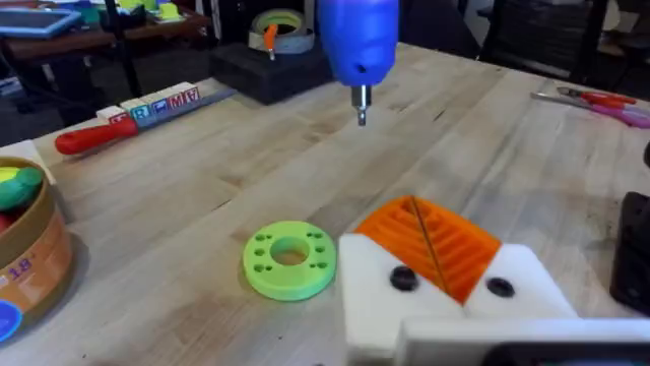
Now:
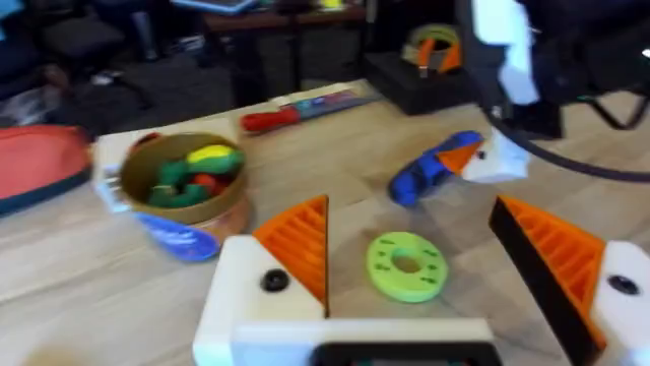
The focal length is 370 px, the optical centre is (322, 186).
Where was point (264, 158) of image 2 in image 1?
[96, 182]
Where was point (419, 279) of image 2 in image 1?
[309, 267]
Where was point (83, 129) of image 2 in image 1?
out of view
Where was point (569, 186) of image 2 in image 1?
[430, 140]
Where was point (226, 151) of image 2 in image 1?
[12, 173]
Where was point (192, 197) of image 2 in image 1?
out of view
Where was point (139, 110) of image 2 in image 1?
out of view
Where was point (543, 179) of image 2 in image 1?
[407, 139]
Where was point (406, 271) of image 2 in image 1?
[292, 264]
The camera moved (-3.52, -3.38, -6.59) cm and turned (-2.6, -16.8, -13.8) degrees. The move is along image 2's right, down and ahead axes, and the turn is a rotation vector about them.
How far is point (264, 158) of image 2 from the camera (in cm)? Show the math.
Match in image 1: (96, 182)
Lens distortion: small
Without the rotation = (96, 182) rotated by (2.6, 16.8, 13.8) degrees = (232, 131)
Shift in x = 232 - 264 = -32 px
Pixels from centre = 232 - 322 = -90 px
Depth = (focal length · move right - pixels from centre · move ahead) / shift = (370 · (-3.52) - (-90) · (-6.59)) / (-32) = (-1302.4 - 593.1) / (-32) = -1895.5 / (-32) = 59.2 cm
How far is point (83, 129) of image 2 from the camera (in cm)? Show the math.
Match in image 1: out of view, so can't triangulate
Depth ≈ 219.8 cm
